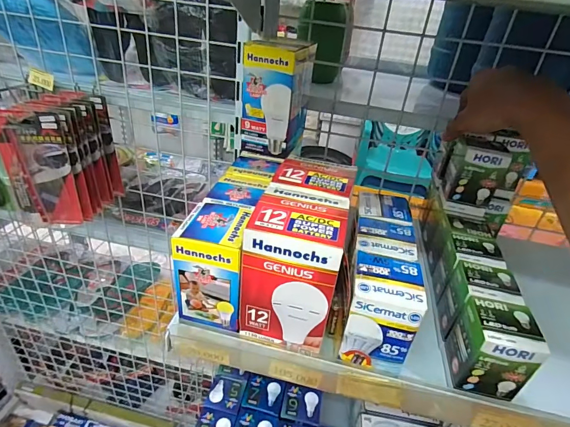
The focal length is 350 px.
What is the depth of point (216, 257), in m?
0.321
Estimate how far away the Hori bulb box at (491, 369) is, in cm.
32.9
